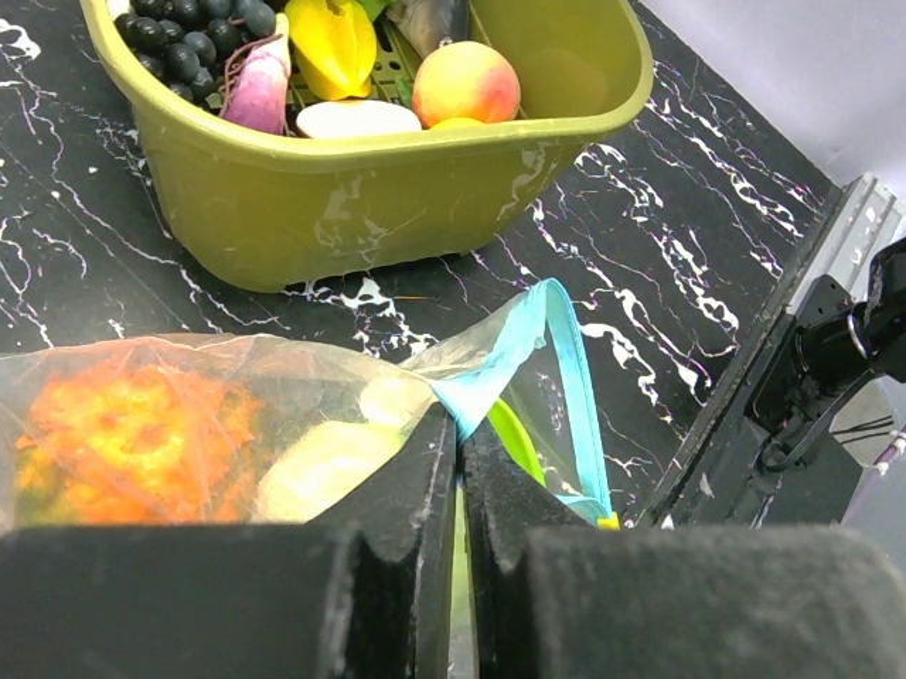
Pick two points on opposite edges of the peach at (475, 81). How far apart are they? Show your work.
Real size ~ 6.8 cm
Edge pixels: (414, 86), (517, 79)
Apparent size = sqrt((517 - 414)**2 + (86 - 79)**2) = 103 px
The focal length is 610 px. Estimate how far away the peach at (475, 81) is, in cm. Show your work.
Depth = focal length * real size / apparent size = 610 * 6.8 / 103 = 40.3 cm
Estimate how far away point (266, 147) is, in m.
0.229
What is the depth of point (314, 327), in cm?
38.9
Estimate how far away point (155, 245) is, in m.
0.371
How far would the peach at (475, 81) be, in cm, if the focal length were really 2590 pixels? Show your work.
Depth = focal length * real size / apparent size = 2590 * 6.8 / 103 = 171.0 cm
